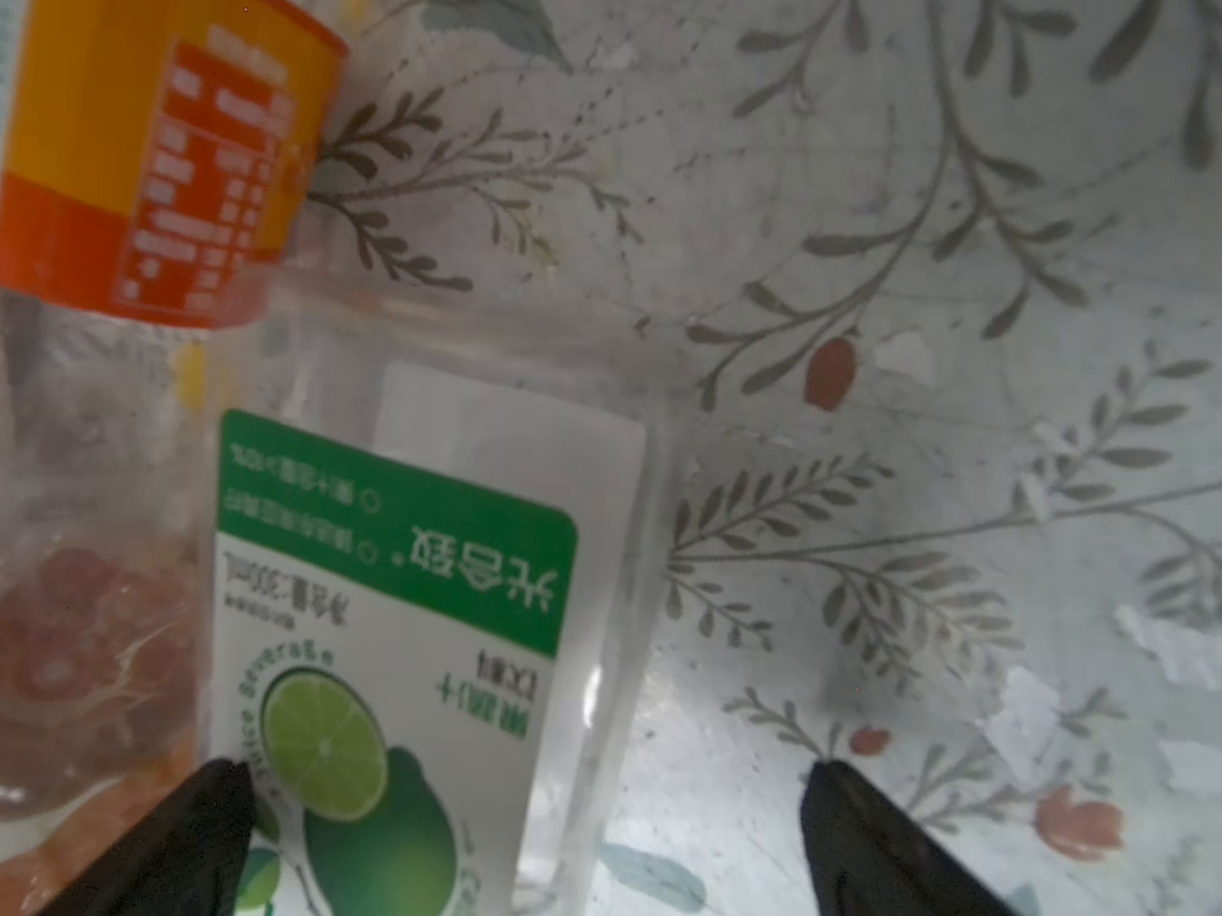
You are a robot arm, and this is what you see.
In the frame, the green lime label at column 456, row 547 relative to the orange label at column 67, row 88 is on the right.
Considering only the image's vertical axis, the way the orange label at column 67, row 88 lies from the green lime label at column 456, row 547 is up.
